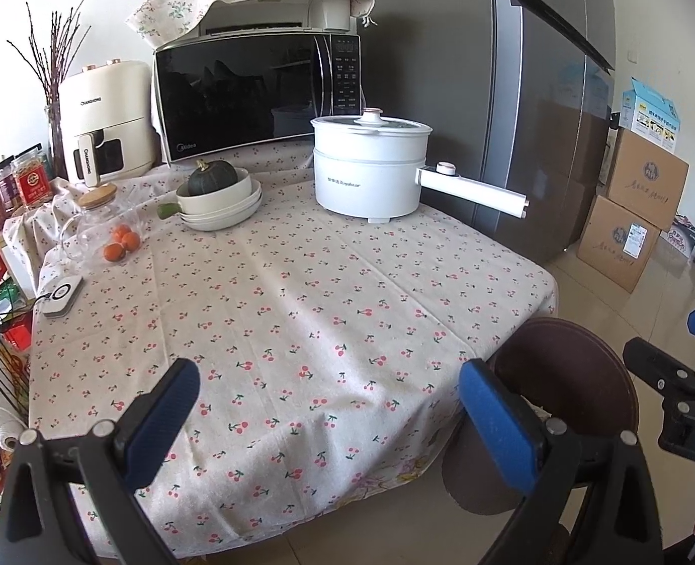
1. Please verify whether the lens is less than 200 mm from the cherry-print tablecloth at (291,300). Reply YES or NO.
NO
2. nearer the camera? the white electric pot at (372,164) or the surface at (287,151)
The white electric pot at (372,164)
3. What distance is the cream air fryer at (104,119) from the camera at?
44.5 cm
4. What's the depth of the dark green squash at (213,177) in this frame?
50.7 cm
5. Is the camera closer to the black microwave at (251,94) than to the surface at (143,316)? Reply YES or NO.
NO
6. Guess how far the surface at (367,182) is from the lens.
51.6 cm
